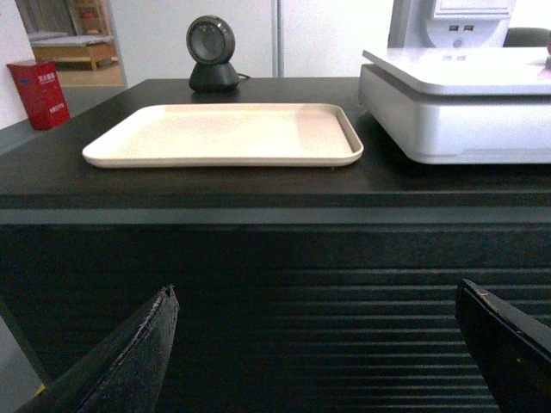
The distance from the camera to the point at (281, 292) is thirty-six centimetres.
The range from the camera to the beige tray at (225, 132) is forty-seven centimetres.
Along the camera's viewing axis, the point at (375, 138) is forty-four centimetres out.
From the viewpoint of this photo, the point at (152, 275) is thirty-six centimetres away.
